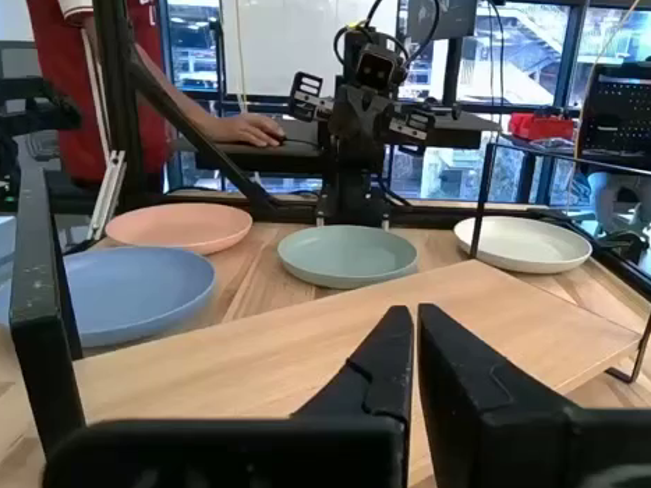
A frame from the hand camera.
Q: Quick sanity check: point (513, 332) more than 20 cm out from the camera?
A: Yes.
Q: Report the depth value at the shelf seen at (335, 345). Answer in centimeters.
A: 34.6 cm.
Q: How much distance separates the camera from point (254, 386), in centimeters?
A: 30.0 cm.
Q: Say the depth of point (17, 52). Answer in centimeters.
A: 212.6 cm.
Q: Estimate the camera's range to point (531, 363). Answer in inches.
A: 13.0 in.
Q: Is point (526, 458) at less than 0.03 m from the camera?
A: No.
